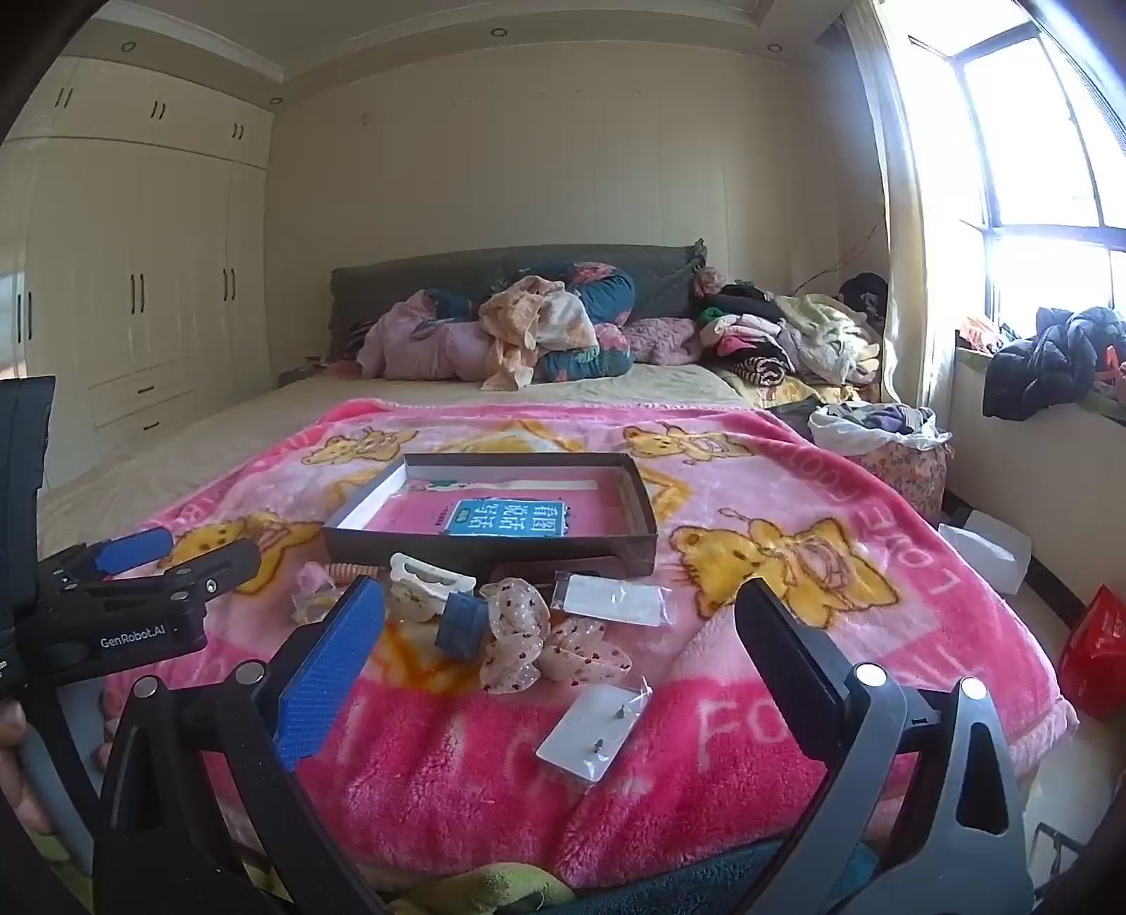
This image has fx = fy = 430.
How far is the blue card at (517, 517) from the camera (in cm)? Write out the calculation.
True span ≈ 12.5 cm
Edge pixels: (450, 516), (565, 519)
Apparent span = √((565 - 450)² + (519 - 516)²) = 115 px
Depth = focal length · true span / apparent span = 430 · 12.5 / 115 = 46.7 cm
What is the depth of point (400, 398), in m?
1.278
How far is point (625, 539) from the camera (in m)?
0.340
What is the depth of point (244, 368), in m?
2.336
